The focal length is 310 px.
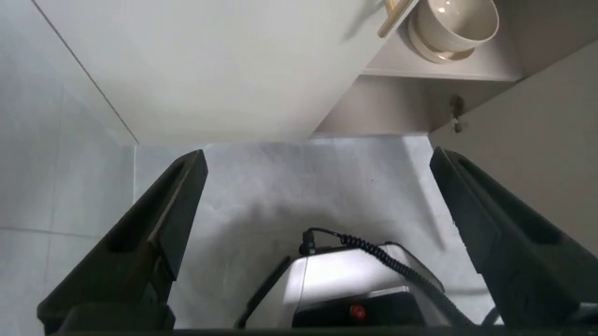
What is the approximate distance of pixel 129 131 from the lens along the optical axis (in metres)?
0.566

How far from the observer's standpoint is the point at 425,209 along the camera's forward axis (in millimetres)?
945

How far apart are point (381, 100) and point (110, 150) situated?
2.194 feet

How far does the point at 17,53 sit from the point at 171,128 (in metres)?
0.277

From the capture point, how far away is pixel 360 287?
23.59 inches

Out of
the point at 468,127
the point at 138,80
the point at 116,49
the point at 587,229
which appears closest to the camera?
the point at 116,49

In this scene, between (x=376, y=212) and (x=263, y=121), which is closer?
(x=263, y=121)

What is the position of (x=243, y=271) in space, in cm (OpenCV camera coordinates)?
(-13.7, 25.1, 77.1)

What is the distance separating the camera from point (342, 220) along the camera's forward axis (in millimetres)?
871

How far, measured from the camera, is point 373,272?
60.9cm

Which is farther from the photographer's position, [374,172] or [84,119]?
[374,172]

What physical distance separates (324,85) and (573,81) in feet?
1.473

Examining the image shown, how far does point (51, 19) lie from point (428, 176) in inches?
37.86

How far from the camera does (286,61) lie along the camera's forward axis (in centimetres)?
42.8

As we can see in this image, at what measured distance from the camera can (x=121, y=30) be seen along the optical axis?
32.4 cm

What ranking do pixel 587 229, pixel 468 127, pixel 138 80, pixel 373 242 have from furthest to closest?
pixel 373 242 → pixel 468 127 → pixel 587 229 → pixel 138 80

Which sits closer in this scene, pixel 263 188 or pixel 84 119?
pixel 84 119

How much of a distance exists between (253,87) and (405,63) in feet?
0.908

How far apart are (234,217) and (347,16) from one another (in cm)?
57.7

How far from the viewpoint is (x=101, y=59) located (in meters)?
0.363

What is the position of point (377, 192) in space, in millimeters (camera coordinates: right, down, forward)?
(239, 63, 921)

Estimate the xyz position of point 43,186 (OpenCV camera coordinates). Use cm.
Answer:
(-30.8, 1.7, 36.6)

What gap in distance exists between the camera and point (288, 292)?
554 mm
